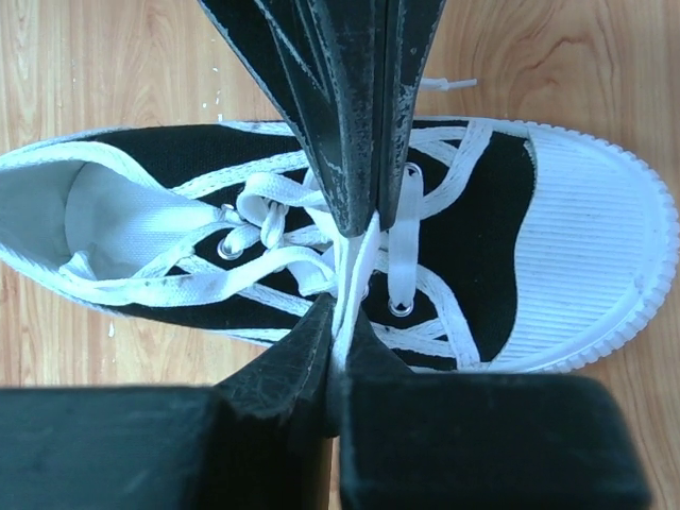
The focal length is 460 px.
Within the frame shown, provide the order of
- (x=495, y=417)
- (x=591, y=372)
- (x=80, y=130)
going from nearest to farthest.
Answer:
(x=495, y=417)
(x=591, y=372)
(x=80, y=130)

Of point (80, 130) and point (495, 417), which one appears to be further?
point (80, 130)

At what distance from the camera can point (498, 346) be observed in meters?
0.15

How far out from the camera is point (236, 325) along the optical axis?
0.16 metres

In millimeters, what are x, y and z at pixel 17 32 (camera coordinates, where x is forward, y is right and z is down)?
(271, -188, -130)

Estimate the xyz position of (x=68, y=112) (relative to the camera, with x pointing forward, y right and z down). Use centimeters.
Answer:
(25.8, -15.1, -8.0)

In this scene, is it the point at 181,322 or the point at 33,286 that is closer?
the point at 181,322

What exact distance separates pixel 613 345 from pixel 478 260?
50 millimetres

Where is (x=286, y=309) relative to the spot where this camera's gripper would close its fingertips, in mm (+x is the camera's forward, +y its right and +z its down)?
(3, -18, 1)

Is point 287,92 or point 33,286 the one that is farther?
point 33,286

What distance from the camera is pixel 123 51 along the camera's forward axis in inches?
9.63

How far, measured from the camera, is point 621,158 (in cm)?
13.5

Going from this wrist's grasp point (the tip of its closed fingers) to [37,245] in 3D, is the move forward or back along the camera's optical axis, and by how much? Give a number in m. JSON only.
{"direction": "forward", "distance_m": 0.031}

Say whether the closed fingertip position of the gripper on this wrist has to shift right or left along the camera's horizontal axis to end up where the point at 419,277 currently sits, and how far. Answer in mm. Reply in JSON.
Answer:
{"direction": "right", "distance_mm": 27}

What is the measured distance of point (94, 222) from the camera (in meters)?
0.20

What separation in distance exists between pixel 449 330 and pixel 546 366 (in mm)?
33

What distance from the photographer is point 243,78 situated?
219 mm

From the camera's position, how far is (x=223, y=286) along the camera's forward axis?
147 mm

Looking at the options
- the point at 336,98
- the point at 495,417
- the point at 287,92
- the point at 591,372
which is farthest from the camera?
the point at 591,372

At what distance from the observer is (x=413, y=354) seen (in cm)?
15.3

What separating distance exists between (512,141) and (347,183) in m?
0.07

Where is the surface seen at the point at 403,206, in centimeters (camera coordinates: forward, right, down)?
(14.3, 2.0, -1.5)

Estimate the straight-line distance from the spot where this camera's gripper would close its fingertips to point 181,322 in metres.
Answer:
0.06

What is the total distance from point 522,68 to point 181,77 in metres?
0.16

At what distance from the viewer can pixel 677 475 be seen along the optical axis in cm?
16.1

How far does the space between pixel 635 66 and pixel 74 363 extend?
11.93 inches

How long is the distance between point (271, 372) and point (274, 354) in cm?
1.1
